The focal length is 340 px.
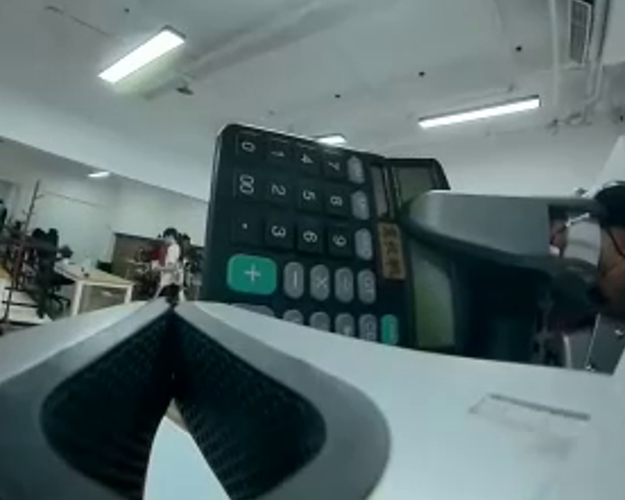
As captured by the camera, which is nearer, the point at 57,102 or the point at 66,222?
the point at 57,102

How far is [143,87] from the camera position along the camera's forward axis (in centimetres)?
387.8

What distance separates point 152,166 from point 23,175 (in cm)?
333.2

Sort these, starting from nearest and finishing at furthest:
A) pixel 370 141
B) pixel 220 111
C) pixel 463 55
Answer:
1. pixel 463 55
2. pixel 220 111
3. pixel 370 141

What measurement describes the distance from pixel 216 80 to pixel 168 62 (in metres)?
0.66

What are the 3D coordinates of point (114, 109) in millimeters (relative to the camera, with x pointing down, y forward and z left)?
(-1813, 3764, 2588)

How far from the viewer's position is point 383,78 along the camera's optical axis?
374.8cm

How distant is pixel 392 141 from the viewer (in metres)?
5.34

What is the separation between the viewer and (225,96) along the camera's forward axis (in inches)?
163.81

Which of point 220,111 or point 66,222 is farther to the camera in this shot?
point 66,222

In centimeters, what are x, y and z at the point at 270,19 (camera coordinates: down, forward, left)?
(-217.3, 281.3, 26.2)

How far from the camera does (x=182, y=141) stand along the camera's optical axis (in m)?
4.87

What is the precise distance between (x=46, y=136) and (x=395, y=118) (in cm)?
458.4

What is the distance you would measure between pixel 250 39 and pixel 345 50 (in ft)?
3.34

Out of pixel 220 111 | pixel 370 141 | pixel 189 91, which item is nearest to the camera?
pixel 189 91

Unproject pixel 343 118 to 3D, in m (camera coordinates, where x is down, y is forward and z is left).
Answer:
(-1.765, 4.687, -0.496)

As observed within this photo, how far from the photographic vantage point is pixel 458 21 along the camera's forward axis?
2872 mm

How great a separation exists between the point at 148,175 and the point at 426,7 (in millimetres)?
3996

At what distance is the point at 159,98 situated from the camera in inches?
163.62

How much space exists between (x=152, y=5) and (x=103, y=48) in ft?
3.79

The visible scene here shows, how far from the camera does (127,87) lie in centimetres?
384.7

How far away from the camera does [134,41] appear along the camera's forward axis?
9.801ft
